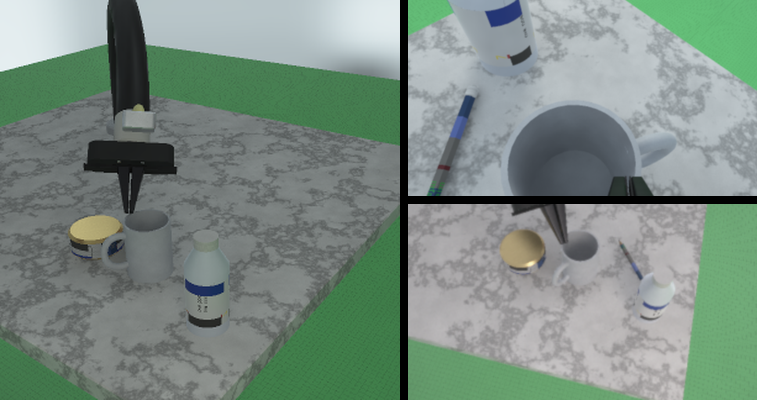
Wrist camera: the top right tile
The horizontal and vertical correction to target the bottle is 87 mm left and 70 mm up.
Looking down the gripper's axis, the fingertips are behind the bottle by 91 mm.
